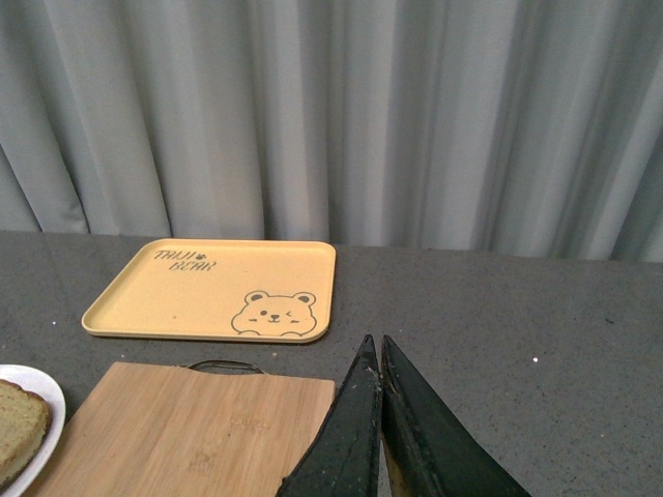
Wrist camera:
The estimated depth of the spot at (66, 312) from the camera is 21 inches.
Straight-line distance, the spot at (476, 473) to the spot at (66, 312): 24 inches.
The spot at (332, 133) is at a depth of 25 inches.
